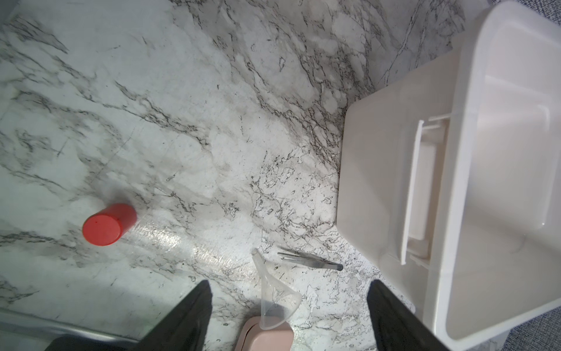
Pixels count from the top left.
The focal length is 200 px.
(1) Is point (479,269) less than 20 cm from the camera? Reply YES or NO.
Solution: NO
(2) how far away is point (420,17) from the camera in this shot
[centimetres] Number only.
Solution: 31.2
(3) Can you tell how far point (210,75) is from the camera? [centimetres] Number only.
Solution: 22.3
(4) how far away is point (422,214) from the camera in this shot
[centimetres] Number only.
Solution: 14.8
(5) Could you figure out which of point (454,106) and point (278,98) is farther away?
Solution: point (278,98)
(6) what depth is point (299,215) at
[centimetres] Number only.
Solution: 28.5
